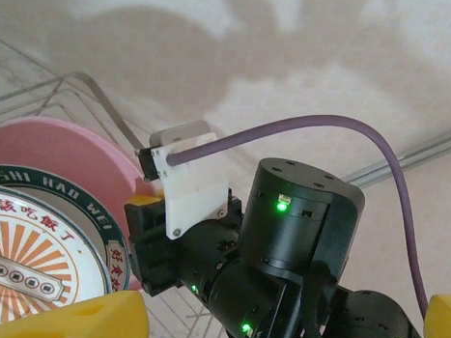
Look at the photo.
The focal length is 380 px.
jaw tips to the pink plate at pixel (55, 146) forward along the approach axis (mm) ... 230
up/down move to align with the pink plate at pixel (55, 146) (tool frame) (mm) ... down 50
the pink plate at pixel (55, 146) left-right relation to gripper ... left
